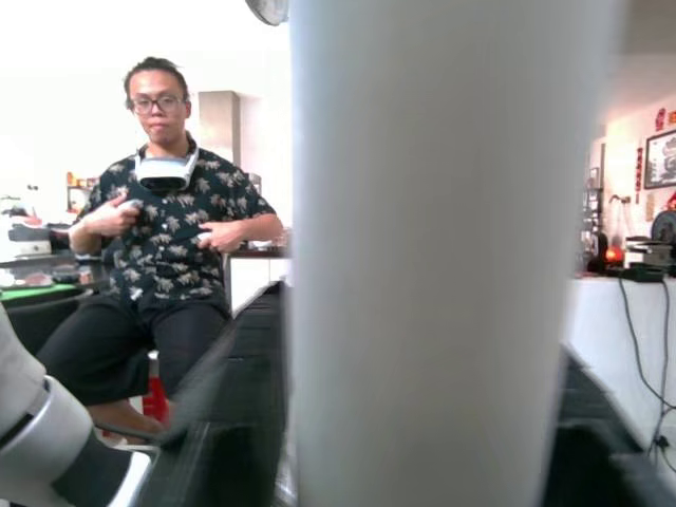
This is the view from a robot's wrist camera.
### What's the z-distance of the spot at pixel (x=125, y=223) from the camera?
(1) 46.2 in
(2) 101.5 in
(1)

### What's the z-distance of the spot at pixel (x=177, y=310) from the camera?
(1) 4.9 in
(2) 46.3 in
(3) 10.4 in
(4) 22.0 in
(2)

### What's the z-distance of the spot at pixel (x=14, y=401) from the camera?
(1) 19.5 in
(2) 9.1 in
(2)

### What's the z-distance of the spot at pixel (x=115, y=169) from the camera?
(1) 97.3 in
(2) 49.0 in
(2)

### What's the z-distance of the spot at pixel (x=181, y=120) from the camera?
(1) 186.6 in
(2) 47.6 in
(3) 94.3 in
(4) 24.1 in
(2)

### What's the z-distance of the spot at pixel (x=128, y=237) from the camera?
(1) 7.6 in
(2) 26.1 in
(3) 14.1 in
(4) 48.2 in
(4)

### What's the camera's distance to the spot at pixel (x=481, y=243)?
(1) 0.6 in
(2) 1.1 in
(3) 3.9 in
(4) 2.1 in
(4)

